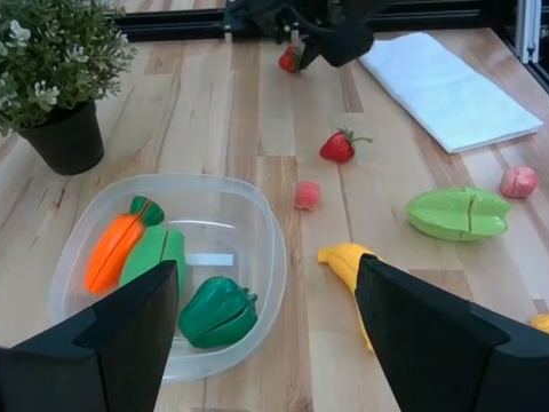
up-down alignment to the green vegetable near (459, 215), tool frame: Down 5 cm
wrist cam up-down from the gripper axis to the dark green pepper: Down 10 cm
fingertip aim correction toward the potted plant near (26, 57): Left 17 cm / up 7 cm
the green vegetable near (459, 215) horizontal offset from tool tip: Right 18 cm
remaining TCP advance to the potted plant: 22 cm
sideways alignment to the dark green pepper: Left 2 cm
